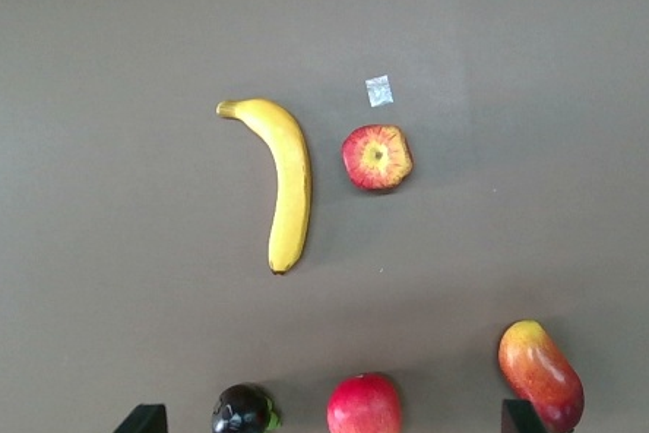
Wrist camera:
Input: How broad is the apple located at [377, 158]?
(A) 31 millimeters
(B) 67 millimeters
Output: B
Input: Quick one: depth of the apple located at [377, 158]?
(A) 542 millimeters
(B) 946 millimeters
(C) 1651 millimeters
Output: A
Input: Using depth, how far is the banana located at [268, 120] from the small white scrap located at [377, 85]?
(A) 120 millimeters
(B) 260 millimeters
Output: A
